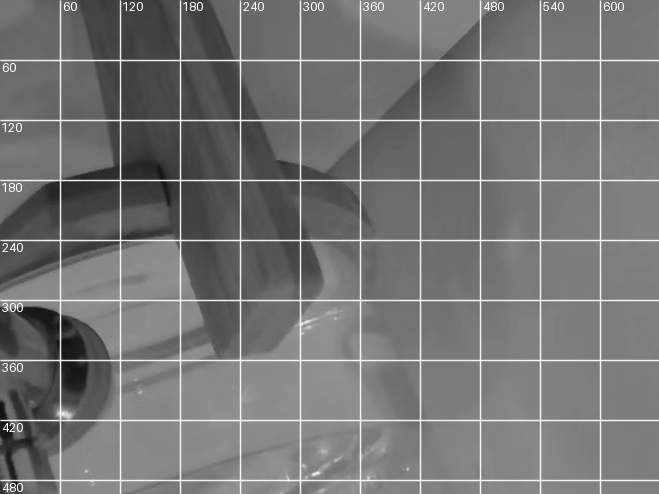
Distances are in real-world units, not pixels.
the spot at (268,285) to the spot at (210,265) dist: 24 mm.
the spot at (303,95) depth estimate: 359 mm.
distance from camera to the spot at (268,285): 168 mm.
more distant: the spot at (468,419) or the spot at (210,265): The spot at (468,419).
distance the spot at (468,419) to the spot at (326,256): 151 mm.
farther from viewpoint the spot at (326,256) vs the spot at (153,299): The spot at (326,256).
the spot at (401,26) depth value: 342 mm.
